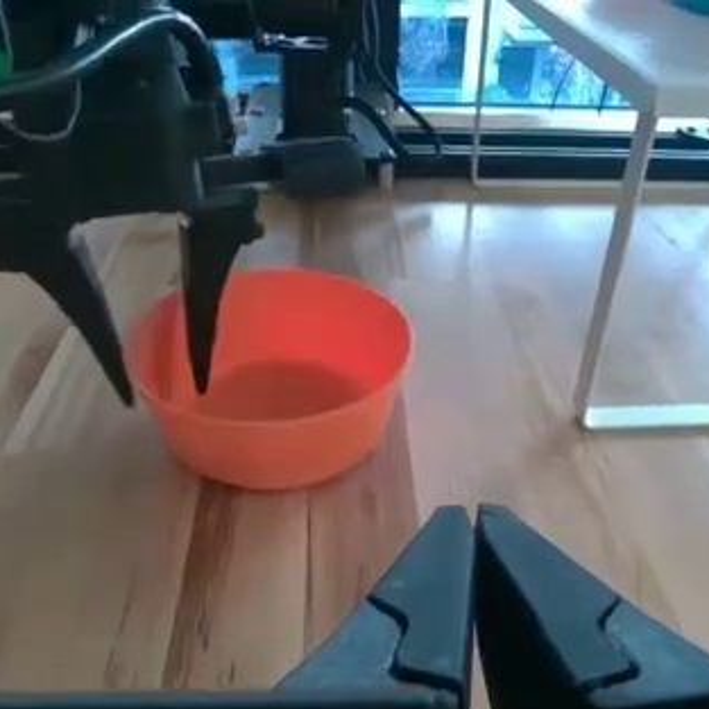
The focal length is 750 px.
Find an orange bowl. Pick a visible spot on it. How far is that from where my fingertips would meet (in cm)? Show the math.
Where the fingertips would meet: pixel (480, 541), depth: about 10.9 cm
Orange bowl: pixel (320, 329), depth: about 35.7 cm
Forward = object depth - fingertip depth = 35.7 - 10.9 = 24.8 cm
Right of the fingertips: about -5.2 cm
Down from the fingertips: about -5.9 cm
Total distance = sqrt(forward^2 + right^2 + down^2) = sqrt(24.8^2 + (-5.2)^2 + (-5.9)^2) = 26.0 cm
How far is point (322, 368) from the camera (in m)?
0.361
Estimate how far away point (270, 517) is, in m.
0.295
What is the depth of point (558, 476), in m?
0.320
